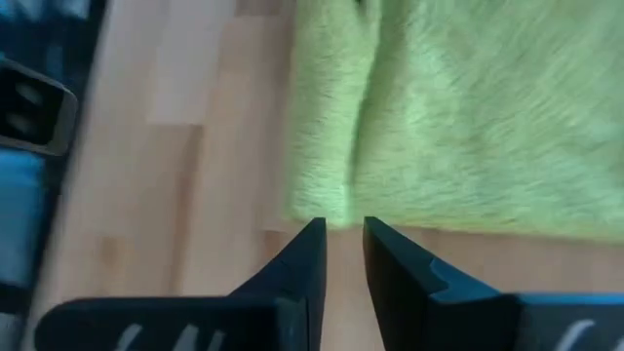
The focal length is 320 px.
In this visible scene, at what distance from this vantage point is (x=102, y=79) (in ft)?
0.702

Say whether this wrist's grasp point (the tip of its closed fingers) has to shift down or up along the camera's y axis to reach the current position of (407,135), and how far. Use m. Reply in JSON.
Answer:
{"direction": "up", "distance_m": 0.039}

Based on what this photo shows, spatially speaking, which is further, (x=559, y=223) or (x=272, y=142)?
(x=272, y=142)

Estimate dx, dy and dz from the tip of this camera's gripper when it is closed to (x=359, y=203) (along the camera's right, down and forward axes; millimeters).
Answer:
(12, -6, 44)

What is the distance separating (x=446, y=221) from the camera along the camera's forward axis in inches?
5.55

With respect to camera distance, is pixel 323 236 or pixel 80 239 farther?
pixel 80 239

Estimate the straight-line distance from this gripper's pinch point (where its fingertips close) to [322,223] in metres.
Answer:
0.014

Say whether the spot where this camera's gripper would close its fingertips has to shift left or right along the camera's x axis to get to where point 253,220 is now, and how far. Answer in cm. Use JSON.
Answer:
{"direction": "left", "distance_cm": 4.1}

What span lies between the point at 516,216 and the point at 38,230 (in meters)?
0.275

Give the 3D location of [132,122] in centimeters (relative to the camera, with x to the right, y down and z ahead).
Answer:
(-11.5, -3.5, 20.0)

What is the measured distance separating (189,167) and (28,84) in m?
0.101

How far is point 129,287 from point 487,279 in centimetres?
18.6

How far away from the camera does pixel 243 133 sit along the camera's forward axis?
178mm

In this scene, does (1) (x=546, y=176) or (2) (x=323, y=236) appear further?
(1) (x=546, y=176)

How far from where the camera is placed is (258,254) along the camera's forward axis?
6.38 inches

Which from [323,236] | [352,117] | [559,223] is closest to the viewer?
[323,236]

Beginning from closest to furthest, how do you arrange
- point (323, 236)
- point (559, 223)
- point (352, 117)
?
point (323, 236) → point (559, 223) → point (352, 117)

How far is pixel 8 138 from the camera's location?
0.169 meters

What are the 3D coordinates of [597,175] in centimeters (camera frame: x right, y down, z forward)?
(11.9, -0.1, 13.1)

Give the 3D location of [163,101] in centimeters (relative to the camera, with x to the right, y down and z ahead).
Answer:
(-9.3, -4.7, 19.7)

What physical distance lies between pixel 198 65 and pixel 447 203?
6.41 inches

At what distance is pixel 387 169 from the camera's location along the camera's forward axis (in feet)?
0.499

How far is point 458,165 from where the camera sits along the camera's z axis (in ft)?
0.476

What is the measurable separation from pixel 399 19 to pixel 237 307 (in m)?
0.170

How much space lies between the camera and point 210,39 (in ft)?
0.644

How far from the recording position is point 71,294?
7.39 inches

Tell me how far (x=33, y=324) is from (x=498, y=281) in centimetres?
25.7
